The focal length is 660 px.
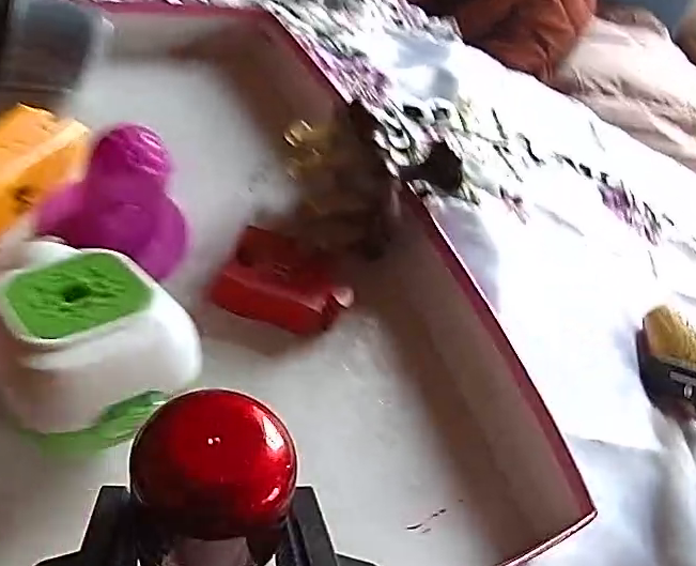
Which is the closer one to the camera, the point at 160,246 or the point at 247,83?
the point at 160,246

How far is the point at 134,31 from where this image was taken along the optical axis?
0.306m

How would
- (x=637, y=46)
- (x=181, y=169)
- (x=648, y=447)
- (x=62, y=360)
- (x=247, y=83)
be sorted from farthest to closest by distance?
(x=637, y=46), (x=247, y=83), (x=648, y=447), (x=181, y=169), (x=62, y=360)

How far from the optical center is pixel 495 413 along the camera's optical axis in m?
0.239

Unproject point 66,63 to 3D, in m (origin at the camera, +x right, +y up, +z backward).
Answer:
(-0.116, 0.097, -0.253)

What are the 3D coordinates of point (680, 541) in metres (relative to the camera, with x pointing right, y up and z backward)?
(0.162, -0.114, -0.264)

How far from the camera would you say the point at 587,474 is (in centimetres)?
25.9

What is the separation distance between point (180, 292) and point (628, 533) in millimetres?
210

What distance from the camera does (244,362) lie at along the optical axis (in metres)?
0.219

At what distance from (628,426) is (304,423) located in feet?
0.580

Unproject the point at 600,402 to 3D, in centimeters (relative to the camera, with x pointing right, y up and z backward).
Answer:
(12.3, -5.4, -29.6)

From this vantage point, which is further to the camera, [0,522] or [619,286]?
[619,286]

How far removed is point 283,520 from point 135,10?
0.929 feet

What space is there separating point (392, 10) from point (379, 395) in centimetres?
36.6

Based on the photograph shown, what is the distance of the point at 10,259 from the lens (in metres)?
0.171

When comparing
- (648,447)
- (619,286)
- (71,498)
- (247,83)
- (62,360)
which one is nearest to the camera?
(62,360)

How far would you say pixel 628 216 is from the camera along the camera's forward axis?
45.5 centimetres

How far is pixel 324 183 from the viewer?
0.789 ft

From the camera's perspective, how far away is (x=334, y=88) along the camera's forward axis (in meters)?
0.306

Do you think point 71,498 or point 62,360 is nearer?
point 62,360

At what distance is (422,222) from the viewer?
267mm

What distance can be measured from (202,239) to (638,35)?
89.4 cm

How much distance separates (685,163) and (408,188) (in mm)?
589
